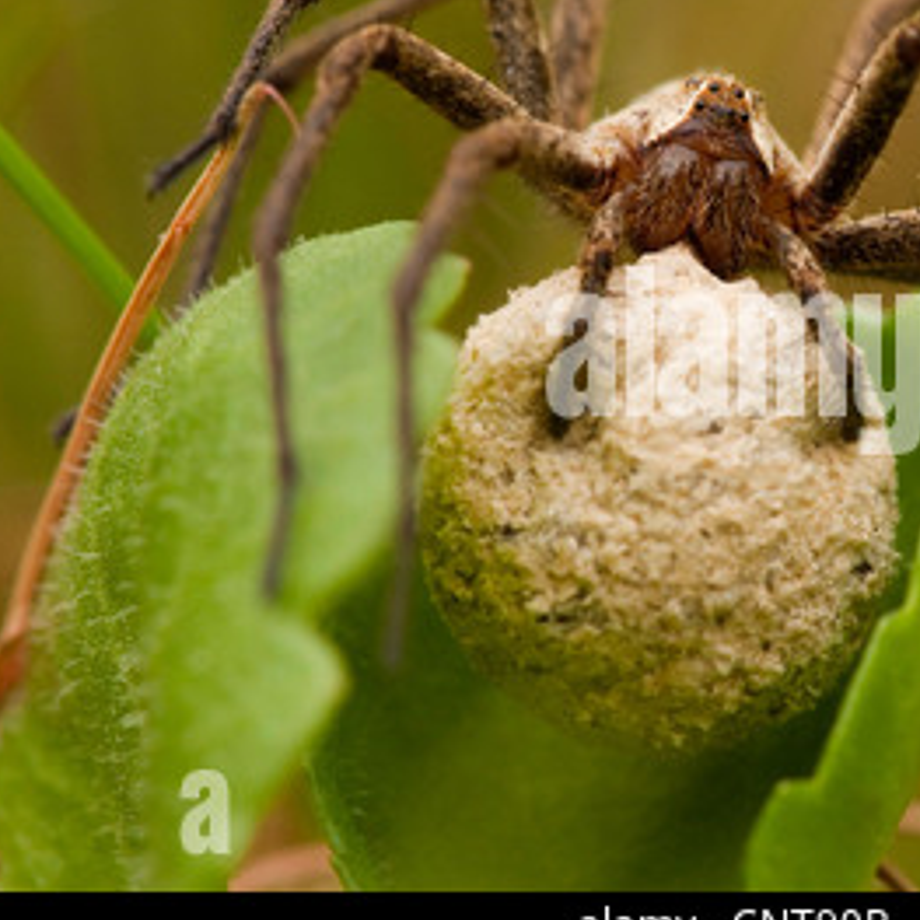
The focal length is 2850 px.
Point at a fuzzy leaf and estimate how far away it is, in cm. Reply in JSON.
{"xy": [194, 582], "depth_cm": 4.6}
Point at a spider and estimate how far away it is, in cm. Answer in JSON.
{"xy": [718, 190], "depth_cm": 6.0}
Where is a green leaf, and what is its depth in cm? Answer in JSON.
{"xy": [641, 809], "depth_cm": 5.4}
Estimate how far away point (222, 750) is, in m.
0.045
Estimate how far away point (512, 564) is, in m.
0.051
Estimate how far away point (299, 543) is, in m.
0.044
